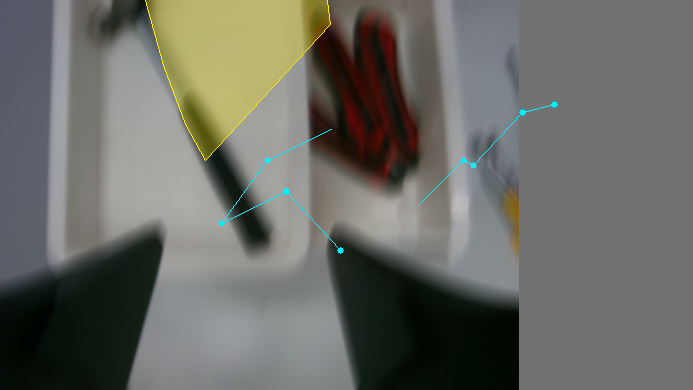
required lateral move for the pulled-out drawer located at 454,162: right
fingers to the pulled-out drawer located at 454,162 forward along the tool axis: 10 cm
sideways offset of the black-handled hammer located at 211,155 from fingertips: 3 cm to the left
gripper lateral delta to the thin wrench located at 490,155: 33 cm to the right
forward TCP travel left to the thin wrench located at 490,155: 24 cm
